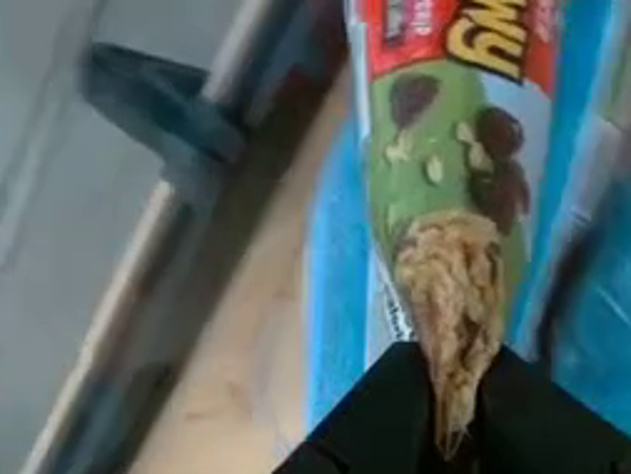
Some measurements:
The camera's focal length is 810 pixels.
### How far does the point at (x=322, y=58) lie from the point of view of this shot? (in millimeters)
216 millimeters.

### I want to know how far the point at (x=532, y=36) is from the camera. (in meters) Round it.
0.11 meters.

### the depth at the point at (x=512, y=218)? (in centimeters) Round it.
10 centimeters.

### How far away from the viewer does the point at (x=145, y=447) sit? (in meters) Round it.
0.28 meters.

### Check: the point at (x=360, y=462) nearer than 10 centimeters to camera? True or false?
True.

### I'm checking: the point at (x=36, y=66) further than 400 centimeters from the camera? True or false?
False.

